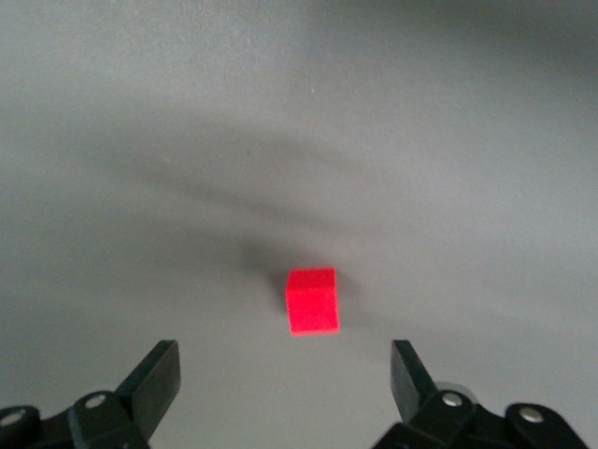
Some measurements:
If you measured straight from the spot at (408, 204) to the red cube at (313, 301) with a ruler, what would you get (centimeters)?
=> I'd say 9.8 centimeters.
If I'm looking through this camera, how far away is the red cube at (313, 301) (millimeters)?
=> About 252 millimeters from the camera.
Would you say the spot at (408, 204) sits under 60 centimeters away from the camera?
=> yes
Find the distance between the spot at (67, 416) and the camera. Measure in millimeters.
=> Estimated at 102 millimeters.
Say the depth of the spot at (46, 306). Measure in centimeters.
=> That's 30.5 centimeters.
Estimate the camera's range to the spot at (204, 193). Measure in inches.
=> I'd estimate 10.6 inches.
